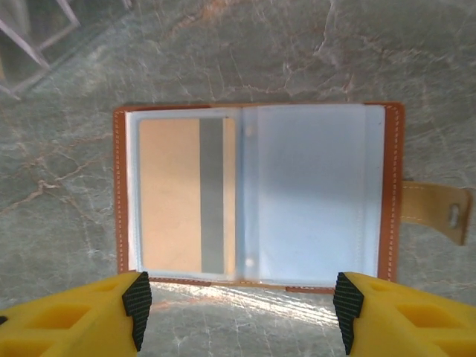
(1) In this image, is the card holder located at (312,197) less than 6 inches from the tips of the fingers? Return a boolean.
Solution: true
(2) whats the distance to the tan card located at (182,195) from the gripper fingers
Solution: 3.1 inches
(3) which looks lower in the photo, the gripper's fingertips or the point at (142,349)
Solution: the point at (142,349)
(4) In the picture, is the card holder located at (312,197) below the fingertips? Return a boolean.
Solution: false
